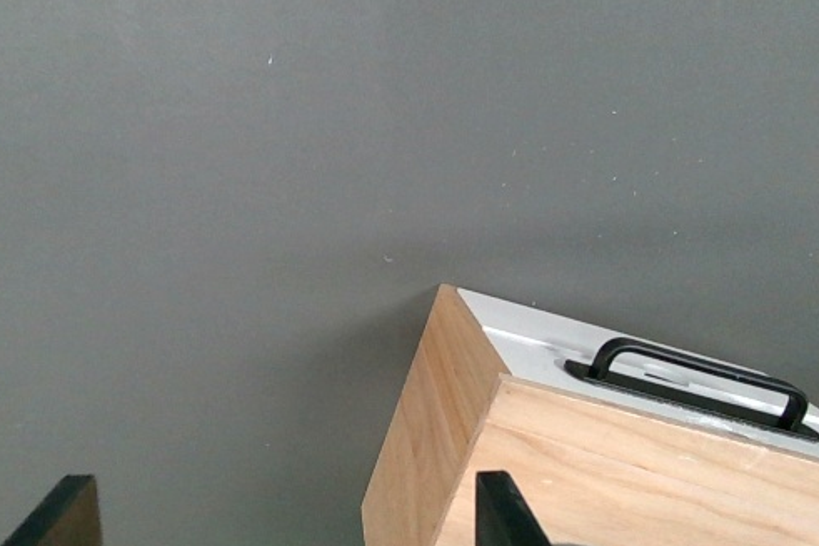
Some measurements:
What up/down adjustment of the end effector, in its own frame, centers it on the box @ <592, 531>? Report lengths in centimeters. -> down: 13.6 cm
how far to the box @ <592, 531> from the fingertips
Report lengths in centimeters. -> about 34.6 cm
